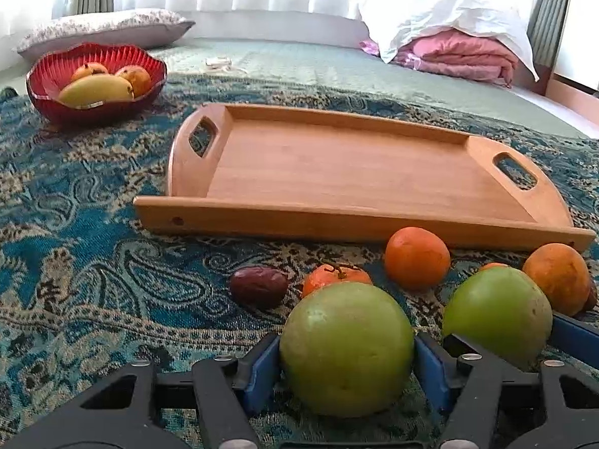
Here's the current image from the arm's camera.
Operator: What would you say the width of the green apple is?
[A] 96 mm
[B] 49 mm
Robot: B
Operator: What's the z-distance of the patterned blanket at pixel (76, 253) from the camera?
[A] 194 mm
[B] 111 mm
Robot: A
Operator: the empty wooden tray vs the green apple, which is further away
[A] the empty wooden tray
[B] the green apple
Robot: A
